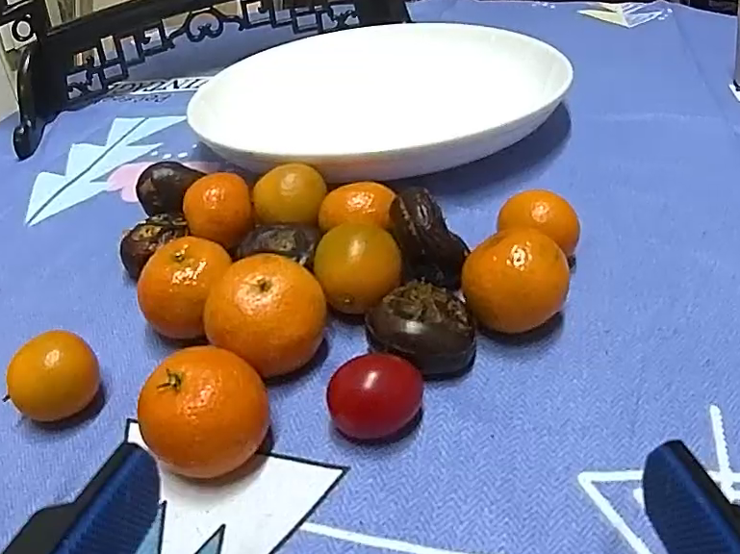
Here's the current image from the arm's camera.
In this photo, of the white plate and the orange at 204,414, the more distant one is the white plate.
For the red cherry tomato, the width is 3.1 centimeters.
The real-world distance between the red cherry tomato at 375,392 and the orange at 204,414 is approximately 5.4 centimeters.
